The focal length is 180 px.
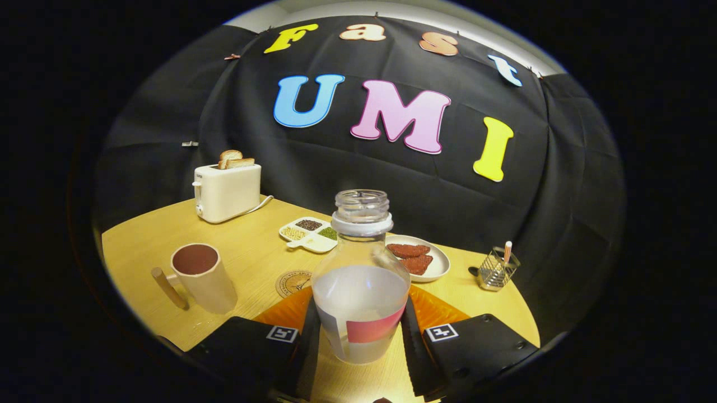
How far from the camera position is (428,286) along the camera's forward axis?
1.081 feet

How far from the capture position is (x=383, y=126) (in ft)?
1.910

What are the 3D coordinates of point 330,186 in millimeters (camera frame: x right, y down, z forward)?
(-119, -96, 678)

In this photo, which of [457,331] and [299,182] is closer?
[457,331]

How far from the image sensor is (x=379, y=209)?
92 mm

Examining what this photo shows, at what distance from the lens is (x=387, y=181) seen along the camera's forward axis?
63.8 cm

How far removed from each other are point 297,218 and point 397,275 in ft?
1.581

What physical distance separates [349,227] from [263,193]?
0.779 metres

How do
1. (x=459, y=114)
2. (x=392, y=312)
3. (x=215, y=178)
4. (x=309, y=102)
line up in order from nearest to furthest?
(x=392, y=312), (x=215, y=178), (x=459, y=114), (x=309, y=102)

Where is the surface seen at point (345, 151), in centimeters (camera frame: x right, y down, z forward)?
(-6.0, -23.5, 63.0)

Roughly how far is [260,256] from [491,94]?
3.246ft

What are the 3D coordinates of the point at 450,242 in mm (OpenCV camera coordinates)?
(348, 152, 663)

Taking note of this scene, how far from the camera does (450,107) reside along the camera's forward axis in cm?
51.7

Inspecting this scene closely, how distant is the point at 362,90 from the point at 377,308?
0.732 meters

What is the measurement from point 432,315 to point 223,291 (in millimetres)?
237

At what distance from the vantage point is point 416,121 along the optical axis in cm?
55.8

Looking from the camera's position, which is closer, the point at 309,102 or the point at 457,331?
the point at 457,331

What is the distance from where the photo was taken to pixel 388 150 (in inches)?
23.85

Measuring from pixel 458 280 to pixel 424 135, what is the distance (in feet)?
1.736

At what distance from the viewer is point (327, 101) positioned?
578 millimetres

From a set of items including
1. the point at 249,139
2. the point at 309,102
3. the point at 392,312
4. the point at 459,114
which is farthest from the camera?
the point at 249,139

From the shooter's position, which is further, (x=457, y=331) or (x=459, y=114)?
(x=459, y=114)

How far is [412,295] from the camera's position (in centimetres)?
11.6
